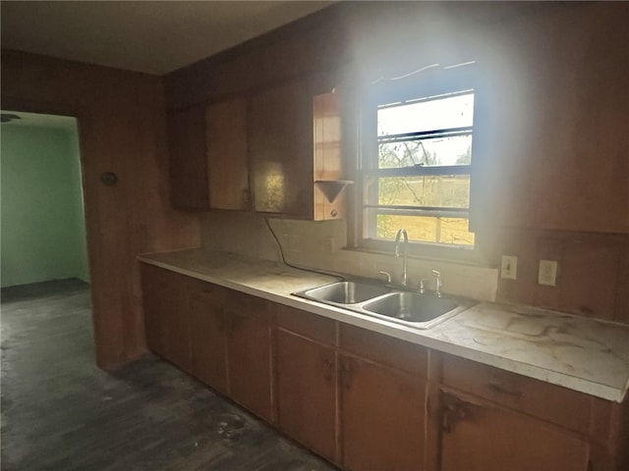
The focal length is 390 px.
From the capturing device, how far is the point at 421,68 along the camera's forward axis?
74.3 inches

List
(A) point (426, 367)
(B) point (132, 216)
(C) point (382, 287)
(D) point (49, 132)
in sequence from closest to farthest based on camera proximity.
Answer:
(A) point (426, 367) → (C) point (382, 287) → (B) point (132, 216) → (D) point (49, 132)

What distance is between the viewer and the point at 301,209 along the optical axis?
7.96 feet

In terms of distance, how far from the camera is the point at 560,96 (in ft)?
5.07

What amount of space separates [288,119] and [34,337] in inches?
137

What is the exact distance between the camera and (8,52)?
2.71 m

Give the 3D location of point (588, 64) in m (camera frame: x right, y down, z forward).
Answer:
(1.03, -0.64, 1.47)

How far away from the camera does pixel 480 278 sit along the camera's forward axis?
1.93m

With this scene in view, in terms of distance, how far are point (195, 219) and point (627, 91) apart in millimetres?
3300

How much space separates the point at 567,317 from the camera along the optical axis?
5.48 feet

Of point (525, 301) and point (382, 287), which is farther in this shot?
point (382, 287)

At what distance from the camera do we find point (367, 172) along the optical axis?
2.44 meters

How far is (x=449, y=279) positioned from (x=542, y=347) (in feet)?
2.27

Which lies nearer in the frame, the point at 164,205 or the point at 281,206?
the point at 281,206

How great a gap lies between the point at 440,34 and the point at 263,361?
197 cm

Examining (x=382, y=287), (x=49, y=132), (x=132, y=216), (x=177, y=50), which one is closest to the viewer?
(x=382, y=287)

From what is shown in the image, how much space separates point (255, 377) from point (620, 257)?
6.42ft

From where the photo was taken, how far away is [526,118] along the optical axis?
165cm

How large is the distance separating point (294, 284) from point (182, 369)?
1435 mm

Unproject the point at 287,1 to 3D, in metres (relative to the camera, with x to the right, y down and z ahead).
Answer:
(-0.14, -1.21, 2.03)

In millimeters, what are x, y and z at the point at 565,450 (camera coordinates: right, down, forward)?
(804, 691, 1259)

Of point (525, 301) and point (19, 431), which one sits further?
point (19, 431)

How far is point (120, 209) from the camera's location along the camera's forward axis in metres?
3.29
